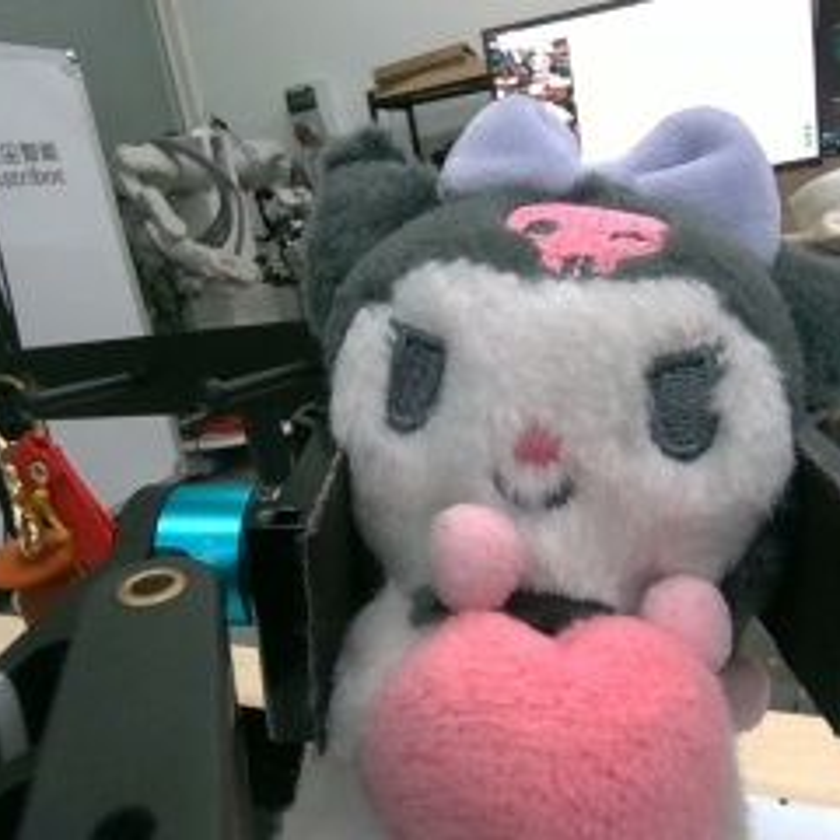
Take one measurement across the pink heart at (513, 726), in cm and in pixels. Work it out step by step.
Real size ≈ 2.7 cm
Edge pixels: (369, 726), (729, 726)
Size in pixels = 729 - 369 = 360 px
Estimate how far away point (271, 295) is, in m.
2.993
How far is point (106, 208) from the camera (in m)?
2.171
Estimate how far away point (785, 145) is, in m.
1.448
